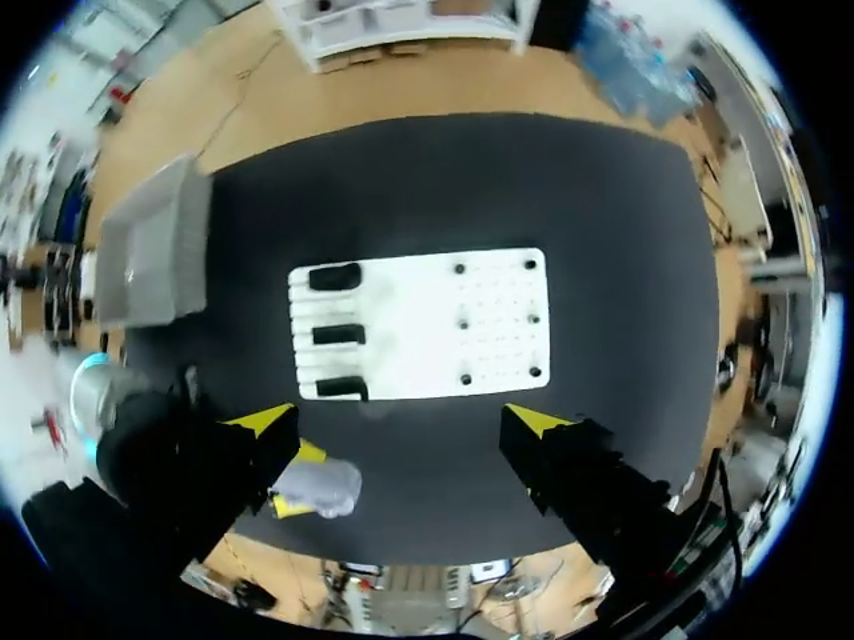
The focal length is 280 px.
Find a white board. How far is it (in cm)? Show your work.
Location: (427, 335)
Edge pixels: (415, 255), (426, 397)
Apparent size = √((426 − 415)² + (397 − 255)²) = 142 px
Actual size ≈ 15.8 cm
Depth = focal length × actual size / apparent size = 280 × 15.8 / 142 = 31.2 cm
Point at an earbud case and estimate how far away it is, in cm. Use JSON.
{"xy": [323, 490], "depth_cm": 11.9}
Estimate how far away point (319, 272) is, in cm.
29.2
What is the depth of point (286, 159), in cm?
32.8
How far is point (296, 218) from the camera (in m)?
0.33
